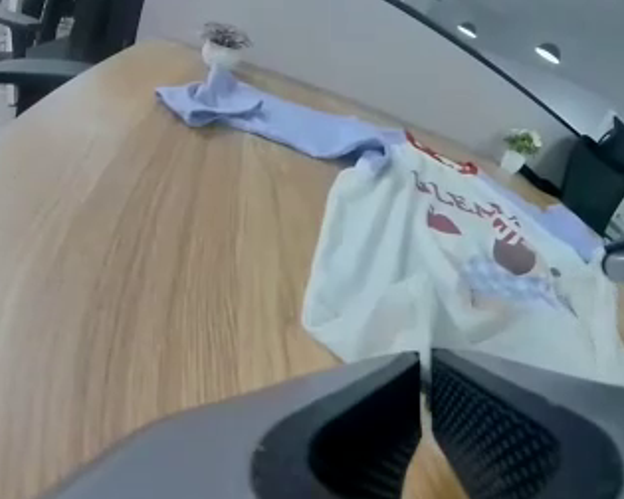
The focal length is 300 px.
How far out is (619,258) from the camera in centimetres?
17.1

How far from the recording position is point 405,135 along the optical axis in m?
0.53

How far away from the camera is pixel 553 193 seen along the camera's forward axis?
77.4cm

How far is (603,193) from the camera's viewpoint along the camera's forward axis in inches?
33.16

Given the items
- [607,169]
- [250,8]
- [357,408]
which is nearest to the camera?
[357,408]

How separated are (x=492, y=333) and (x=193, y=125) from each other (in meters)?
0.34

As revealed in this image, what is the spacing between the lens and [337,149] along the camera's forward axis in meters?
0.34

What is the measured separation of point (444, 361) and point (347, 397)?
0.04 metres

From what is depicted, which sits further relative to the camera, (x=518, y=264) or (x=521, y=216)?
(x=521, y=216)

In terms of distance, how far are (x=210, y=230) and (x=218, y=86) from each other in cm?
24.6

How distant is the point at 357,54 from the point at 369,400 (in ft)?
2.29

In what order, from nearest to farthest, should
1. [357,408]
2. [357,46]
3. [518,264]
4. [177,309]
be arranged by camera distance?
[357,408] < [177,309] < [518,264] < [357,46]

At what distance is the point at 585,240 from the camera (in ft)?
1.40

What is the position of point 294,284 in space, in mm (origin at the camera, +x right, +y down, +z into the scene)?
(-12, 22, 201)

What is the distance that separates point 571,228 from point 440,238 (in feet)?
1.40

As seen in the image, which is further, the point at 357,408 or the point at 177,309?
the point at 177,309

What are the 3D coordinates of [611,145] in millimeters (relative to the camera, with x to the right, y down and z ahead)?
(1117, -385, 715)

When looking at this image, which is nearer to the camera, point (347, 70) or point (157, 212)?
point (157, 212)

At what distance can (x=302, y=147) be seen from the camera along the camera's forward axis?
342 millimetres

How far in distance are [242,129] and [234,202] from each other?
13.8 cm

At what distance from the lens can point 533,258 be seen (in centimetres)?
32.0

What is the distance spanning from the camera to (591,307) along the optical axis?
0.875 ft

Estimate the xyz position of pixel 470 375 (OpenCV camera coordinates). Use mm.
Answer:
(45, 40, 79)
